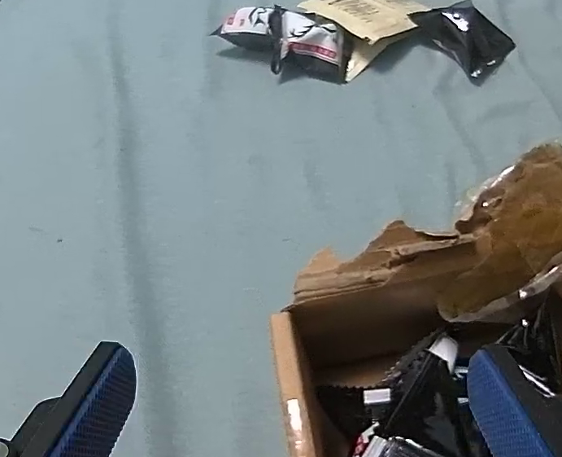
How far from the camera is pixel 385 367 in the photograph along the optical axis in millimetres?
221

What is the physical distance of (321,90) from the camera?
329 mm

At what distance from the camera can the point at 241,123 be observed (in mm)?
324

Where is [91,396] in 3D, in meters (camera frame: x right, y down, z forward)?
(-0.038, 0.033, 0.091)

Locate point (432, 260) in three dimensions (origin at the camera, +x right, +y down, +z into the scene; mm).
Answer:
(49, 11, 159)

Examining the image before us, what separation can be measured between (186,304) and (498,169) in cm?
19.2

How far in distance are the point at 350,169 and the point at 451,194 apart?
6.0 centimetres

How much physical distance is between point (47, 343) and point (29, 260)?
0.06 meters

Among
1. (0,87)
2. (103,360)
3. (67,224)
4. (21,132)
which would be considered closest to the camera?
(103,360)

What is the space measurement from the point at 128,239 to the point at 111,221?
2.0 cm

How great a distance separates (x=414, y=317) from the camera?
18.9cm

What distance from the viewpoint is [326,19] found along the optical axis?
1.080 feet

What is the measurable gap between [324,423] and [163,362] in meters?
0.10

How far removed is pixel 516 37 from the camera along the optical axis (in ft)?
1.09

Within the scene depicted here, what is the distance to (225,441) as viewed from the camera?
216 mm

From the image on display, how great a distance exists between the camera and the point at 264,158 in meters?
0.30

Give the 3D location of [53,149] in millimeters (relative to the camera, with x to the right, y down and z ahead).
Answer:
(-169, -57, 343)

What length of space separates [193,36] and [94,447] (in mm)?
364

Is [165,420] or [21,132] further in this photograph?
[21,132]

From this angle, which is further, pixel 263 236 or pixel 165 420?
pixel 263 236

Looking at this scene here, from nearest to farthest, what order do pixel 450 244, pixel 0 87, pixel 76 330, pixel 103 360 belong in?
pixel 103 360 → pixel 450 244 → pixel 76 330 → pixel 0 87

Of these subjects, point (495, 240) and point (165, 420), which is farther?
point (165, 420)

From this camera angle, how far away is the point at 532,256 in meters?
0.16
